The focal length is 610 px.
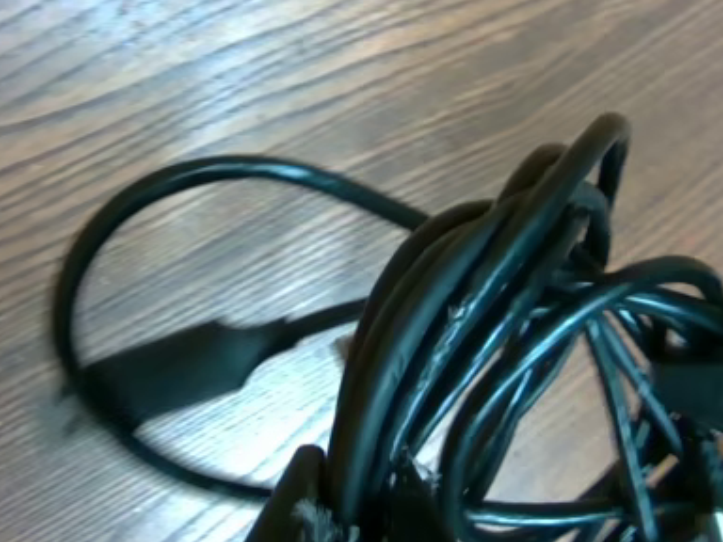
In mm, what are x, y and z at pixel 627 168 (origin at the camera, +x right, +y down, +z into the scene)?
(136, -52, 310)

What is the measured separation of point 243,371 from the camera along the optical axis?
0.26 metres

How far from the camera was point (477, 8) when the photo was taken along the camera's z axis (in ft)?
0.85

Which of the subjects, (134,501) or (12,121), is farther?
(134,501)

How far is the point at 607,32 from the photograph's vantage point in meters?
0.29

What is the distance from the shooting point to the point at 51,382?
237mm

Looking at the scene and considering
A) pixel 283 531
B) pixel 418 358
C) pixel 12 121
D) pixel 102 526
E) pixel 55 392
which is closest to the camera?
pixel 283 531

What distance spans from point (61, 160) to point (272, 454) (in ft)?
0.50

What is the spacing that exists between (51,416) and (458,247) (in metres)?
0.21

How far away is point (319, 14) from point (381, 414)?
0.637 feet

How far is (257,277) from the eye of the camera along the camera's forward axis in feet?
0.84

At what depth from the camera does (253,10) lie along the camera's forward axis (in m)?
0.23

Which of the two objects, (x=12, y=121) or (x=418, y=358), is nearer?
(x=418, y=358)

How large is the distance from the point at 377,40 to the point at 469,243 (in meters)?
0.18

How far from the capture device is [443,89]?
0.26 metres

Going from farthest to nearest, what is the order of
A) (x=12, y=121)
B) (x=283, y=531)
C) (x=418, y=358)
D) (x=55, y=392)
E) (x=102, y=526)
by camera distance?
(x=102, y=526), (x=55, y=392), (x=12, y=121), (x=418, y=358), (x=283, y=531)

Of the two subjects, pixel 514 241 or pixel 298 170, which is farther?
pixel 298 170

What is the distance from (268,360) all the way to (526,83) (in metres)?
0.17

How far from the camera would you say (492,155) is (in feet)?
0.92

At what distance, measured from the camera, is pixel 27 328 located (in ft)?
0.75

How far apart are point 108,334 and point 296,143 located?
0.11 metres

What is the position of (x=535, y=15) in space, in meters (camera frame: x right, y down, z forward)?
(0.078, -0.114, 0.270)

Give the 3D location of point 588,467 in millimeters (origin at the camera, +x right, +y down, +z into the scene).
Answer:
(132, 115, 355)
